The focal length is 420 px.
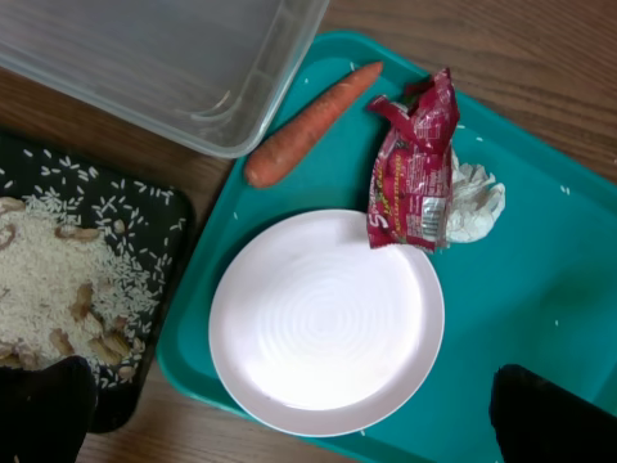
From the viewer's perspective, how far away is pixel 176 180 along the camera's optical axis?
1.016ft

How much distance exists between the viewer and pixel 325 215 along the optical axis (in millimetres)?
310

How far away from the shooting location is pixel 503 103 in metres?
0.35

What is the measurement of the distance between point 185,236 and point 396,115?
17.9 cm

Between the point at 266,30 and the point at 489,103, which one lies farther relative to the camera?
the point at 489,103

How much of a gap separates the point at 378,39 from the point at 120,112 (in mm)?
199

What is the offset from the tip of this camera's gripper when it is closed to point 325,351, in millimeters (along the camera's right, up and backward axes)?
(18, -64, -246)

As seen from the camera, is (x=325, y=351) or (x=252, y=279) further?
(x=325, y=351)

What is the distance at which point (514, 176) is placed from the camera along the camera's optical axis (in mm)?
355

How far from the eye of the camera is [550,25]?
1.127 feet

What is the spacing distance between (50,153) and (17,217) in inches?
2.03

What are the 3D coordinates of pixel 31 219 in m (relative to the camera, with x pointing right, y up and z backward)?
(-0.198, 0.009, -0.290)

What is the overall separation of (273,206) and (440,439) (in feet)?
0.86

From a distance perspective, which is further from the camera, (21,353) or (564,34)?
(564,34)

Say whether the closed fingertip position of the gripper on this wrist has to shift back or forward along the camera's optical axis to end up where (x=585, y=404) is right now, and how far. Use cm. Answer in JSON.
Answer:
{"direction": "back", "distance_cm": 2.2}

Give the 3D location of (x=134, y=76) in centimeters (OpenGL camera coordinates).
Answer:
(-12.4, 11.0, -29.2)

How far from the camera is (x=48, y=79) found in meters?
0.28

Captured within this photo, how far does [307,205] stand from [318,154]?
1.55 inches

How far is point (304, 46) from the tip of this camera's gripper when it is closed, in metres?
0.17

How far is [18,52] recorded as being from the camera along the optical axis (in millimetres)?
276

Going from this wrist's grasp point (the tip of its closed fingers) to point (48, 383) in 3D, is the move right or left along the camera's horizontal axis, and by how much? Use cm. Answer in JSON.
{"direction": "left", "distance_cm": 4.5}

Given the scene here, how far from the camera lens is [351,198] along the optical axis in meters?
0.33

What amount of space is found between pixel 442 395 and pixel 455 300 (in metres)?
0.09

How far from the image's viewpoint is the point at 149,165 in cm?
30.4

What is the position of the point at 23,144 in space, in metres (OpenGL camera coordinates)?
(-0.200, 0.061, -0.285)
